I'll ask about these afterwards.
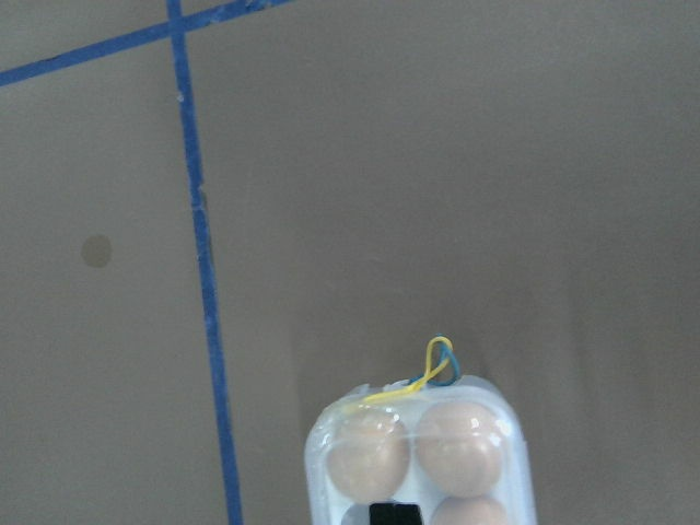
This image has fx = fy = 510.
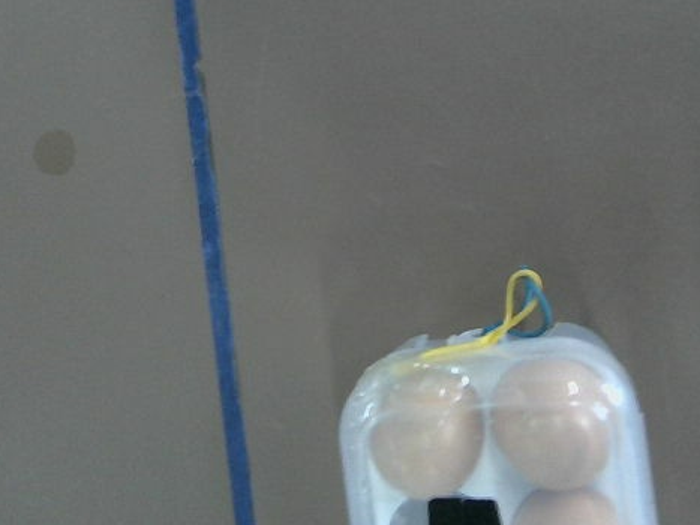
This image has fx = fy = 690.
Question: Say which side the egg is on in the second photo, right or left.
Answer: right

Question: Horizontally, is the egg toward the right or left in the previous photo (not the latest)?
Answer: right

